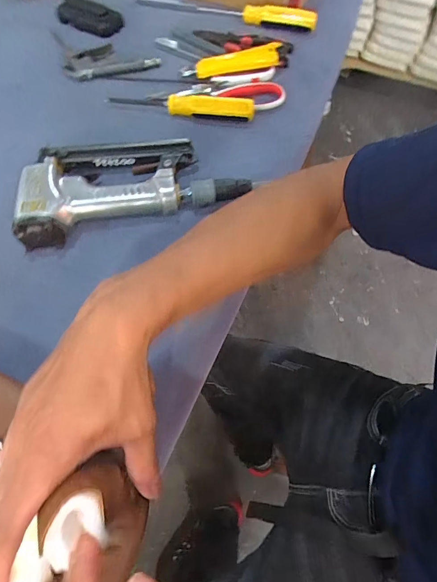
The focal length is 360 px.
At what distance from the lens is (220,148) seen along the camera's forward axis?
1.526ft

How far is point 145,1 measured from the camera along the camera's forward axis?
56.8 cm

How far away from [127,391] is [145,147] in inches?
12.56

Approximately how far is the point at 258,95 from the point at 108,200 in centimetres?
27.0

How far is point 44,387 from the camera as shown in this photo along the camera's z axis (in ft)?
0.681

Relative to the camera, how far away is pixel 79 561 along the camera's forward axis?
0.590 ft

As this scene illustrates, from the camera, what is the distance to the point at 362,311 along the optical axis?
46.72 inches

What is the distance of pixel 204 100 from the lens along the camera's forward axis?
47.4 cm

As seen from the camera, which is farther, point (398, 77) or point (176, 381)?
point (398, 77)

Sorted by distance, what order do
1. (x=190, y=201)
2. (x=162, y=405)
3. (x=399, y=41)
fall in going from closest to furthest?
1. (x=162, y=405)
2. (x=190, y=201)
3. (x=399, y=41)

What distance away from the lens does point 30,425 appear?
0.201 m

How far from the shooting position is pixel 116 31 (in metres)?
0.560

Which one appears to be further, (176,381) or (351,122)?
(351,122)

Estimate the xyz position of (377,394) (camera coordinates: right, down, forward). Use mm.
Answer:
(231, 151, 518)

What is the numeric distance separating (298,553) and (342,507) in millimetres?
96

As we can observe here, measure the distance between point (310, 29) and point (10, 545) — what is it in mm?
688

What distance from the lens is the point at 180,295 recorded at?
9.37 inches

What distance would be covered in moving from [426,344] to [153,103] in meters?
1.059

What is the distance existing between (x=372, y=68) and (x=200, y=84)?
45.98 inches

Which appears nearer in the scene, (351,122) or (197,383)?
(197,383)

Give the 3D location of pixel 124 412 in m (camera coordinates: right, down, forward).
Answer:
(-0.056, 0.073, 0.214)

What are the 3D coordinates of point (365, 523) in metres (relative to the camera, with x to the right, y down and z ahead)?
(0.175, 0.278, 0.425)

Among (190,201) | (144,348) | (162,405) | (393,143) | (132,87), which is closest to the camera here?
(144,348)
